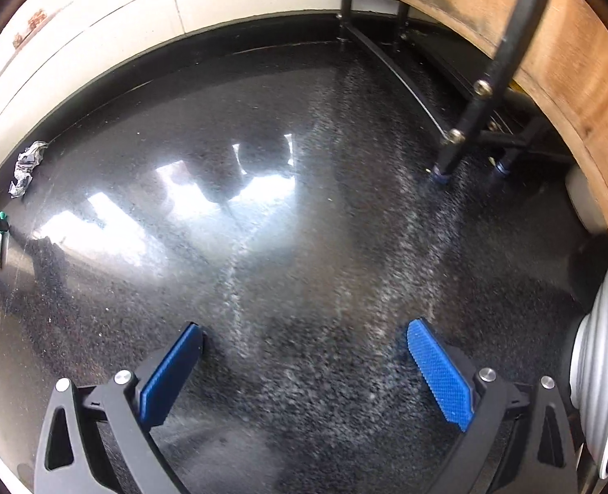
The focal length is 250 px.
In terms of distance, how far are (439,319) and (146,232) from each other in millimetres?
235

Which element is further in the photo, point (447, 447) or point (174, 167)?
point (174, 167)

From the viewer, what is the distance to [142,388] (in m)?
0.061

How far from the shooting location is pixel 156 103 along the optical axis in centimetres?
23.8

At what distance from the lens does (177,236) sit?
0.175 metres

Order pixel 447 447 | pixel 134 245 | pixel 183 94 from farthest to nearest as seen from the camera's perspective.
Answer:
pixel 183 94 → pixel 134 245 → pixel 447 447

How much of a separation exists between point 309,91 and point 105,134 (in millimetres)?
265

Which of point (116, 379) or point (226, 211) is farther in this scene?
point (226, 211)

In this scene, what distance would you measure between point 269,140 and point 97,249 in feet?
0.616

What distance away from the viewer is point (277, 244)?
17.3 cm

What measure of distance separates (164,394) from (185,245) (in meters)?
0.123

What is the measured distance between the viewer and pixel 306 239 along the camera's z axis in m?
0.175

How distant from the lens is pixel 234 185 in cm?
19.0

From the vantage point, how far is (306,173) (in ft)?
0.638

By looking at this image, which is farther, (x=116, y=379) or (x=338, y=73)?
(x=338, y=73)

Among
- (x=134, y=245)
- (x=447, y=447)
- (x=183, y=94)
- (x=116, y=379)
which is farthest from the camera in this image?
(x=183, y=94)

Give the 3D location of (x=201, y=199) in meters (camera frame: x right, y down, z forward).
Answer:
(-0.082, -0.039, 0.186)

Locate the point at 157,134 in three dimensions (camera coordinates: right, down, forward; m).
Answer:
(-0.158, -0.122, 0.216)

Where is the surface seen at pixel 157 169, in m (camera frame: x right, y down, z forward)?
(-0.137, -0.073, 0.198)

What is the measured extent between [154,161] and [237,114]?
3.74 inches

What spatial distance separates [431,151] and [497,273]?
0.424 ft

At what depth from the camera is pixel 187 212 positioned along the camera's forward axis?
0.598 feet

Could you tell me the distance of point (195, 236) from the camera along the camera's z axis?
0.175 metres
